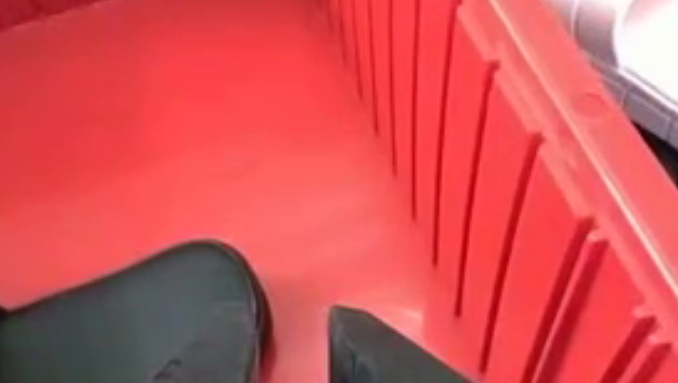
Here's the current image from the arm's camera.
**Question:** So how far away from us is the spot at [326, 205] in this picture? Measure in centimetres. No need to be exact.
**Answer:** 48 centimetres

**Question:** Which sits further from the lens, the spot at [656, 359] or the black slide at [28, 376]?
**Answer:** The black slide at [28, 376]

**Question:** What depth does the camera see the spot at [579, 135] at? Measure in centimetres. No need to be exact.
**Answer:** 23 centimetres

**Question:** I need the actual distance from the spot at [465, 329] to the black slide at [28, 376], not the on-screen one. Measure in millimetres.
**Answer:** 217 millimetres

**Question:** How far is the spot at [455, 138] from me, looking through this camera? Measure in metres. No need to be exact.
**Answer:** 0.33 metres

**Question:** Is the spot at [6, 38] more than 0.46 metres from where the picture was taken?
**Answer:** Yes

